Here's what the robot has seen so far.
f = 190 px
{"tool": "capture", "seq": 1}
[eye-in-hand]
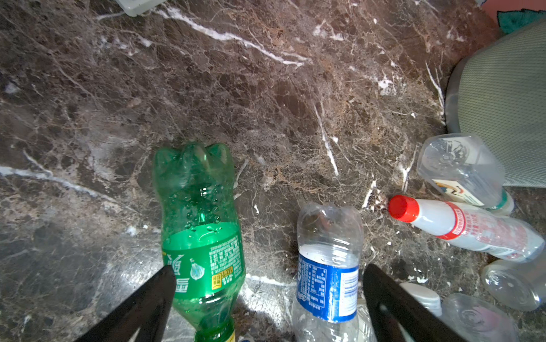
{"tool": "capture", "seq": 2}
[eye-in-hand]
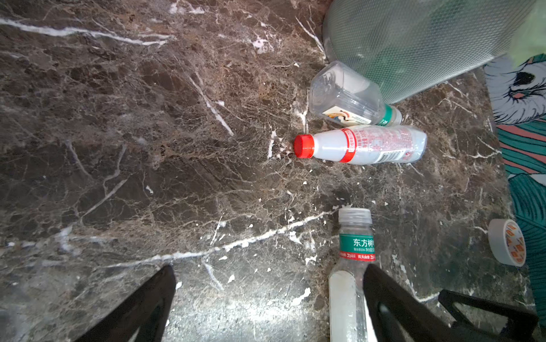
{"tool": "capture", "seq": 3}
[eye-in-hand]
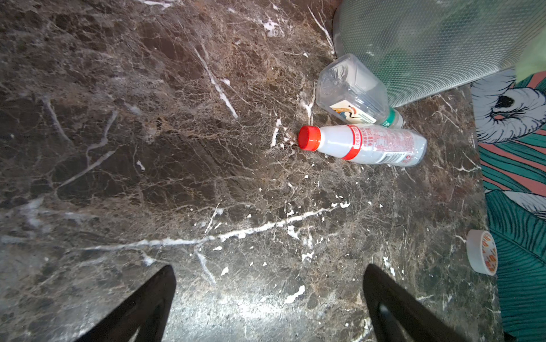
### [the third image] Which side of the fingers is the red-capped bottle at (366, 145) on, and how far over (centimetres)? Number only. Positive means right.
13.5

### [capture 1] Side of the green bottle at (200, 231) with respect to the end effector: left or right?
left

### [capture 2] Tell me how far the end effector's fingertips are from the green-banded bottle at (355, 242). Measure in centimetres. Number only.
18.0

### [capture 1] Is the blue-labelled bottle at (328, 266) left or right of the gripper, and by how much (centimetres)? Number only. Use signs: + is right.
5.4

